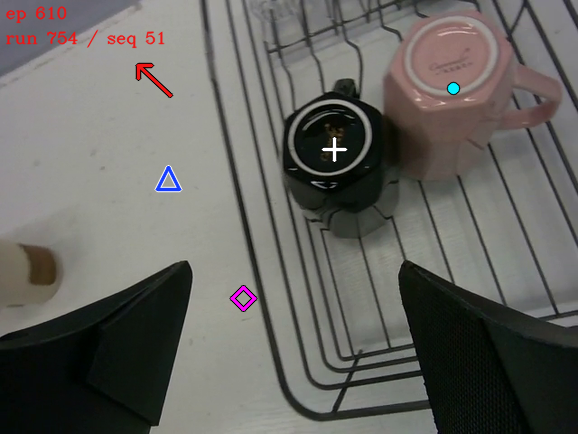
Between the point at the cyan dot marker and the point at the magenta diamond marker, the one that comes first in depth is the point at the cyan dot marker.
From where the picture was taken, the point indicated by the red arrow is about 17.0 inches away.
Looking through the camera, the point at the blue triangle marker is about 15.3 inches away.
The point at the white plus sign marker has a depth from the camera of 7.8 inches.
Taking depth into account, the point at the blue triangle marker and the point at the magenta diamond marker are 6.2 inches apart.
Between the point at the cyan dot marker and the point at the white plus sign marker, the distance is 2.8 inches.
